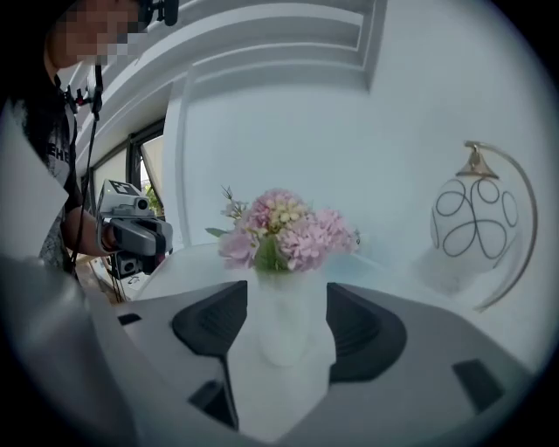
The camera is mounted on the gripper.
What's the depth to point (x=341, y=108)? (in centimeters) A rough figure will do. Number only.
45
How far off is point (x=380, y=123) from whoever took this picture? (in centimeters) A rough figure will do. Number only.
40
Find the depth of point (x=197, y=125). (in centimeters) A rough figure will do. Number only.
50
